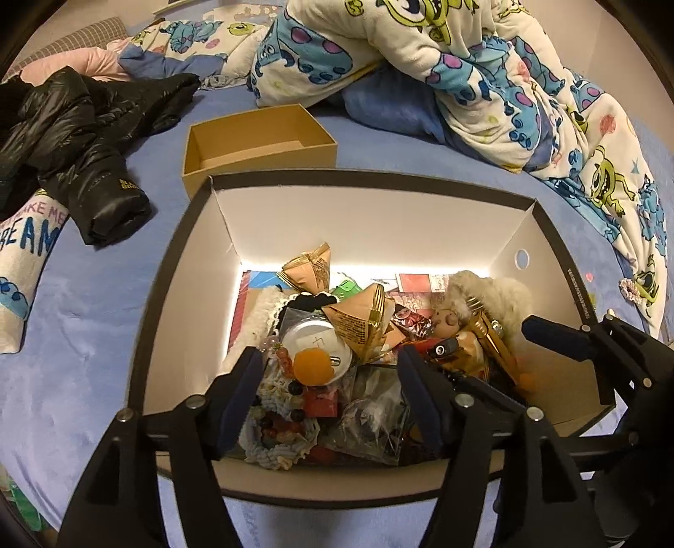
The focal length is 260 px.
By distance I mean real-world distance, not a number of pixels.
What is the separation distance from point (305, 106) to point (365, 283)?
1.487 feet

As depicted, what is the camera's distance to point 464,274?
0.189m

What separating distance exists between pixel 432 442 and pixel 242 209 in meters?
0.215

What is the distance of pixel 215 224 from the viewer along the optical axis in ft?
0.667

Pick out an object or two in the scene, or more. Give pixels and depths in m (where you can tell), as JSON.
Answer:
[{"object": "monster-print blanket", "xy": [527, 93]}, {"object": "round white tin", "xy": [314, 344], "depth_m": 0.177}, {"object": "black jacket", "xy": [84, 139]}, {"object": "small empty tan box", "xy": [257, 139], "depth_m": 0.400}]

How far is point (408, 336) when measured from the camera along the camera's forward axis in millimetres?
215

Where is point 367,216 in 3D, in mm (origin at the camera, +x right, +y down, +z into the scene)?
(32, -57, 219)

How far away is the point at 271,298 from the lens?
215 millimetres

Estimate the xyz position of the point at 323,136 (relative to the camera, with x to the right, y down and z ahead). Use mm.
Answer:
(-10, -204, 323)

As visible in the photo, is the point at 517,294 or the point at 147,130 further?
the point at 147,130

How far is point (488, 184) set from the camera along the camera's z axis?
0.396m

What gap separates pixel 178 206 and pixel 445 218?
1.159 ft

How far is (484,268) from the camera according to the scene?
0.277 metres

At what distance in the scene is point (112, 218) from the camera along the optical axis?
24.5cm

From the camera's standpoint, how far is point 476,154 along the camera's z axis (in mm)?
433

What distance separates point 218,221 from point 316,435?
19.0 cm

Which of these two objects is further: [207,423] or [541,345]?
[541,345]

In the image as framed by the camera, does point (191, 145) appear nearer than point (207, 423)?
No
